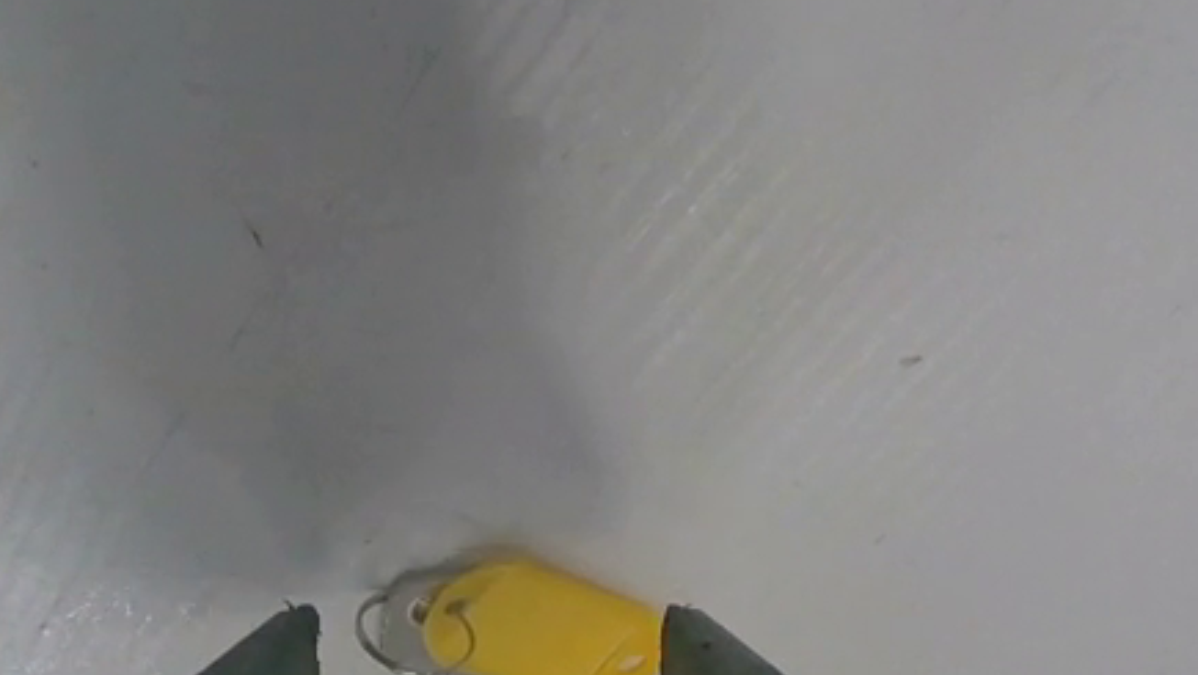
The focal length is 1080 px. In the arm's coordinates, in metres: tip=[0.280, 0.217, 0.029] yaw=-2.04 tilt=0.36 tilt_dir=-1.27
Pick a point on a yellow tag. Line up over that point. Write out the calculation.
Yellow tag: at (521, 624)
Spot straight below the gripper: (457, 549)
Gap right in the image ≈ 0.009 m
Gap up in the image ≈ -0.012 m
Image right, in the arm's axes = (cos(yaw), sin(yaw)) = (cos(-2.04), sin(-2.04)) = (-0.452, -0.892)
Image up, in the arm's axes = (-sin(yaw), cos(yaw)) = (0.892, -0.452)
Move = gap right × image right + gap up × image up = 0.009 × (-0.452, -0.892) + (-0.012) × (0.892, -0.452) = (-0.015, -0.003) m
New position = tip + move = (0.280, 0.217) + (-0.015, -0.003) = (0.265, 0.214) m
Distance to move = √((-0.015)² + (-0.003)²) = 0.015 m
Lined up before the move (within 0.02 m)? 0.015 < 0.02, so yes
